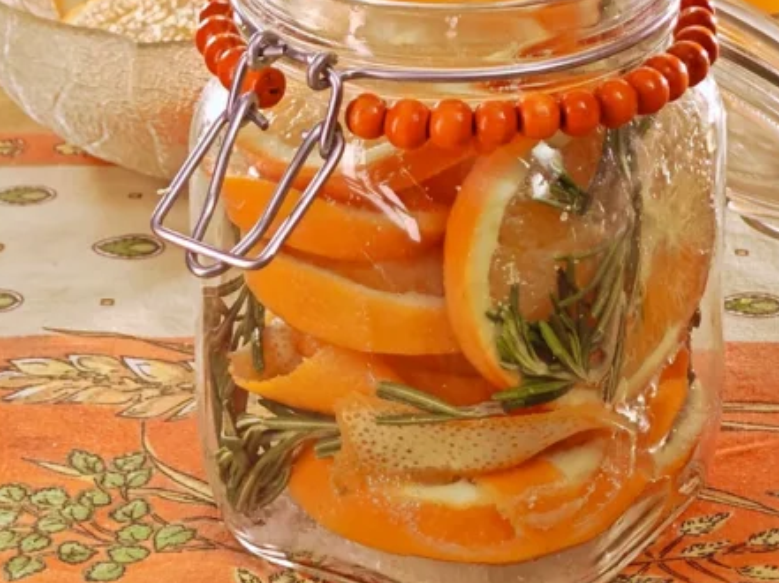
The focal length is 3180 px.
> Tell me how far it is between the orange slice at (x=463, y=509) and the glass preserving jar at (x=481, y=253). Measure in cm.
6
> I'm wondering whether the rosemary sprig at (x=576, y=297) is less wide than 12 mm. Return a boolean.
false
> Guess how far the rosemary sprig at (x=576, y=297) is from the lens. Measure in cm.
67
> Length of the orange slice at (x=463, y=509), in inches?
3
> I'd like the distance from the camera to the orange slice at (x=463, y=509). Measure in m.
0.68
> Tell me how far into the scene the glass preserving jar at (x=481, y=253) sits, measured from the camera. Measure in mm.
664
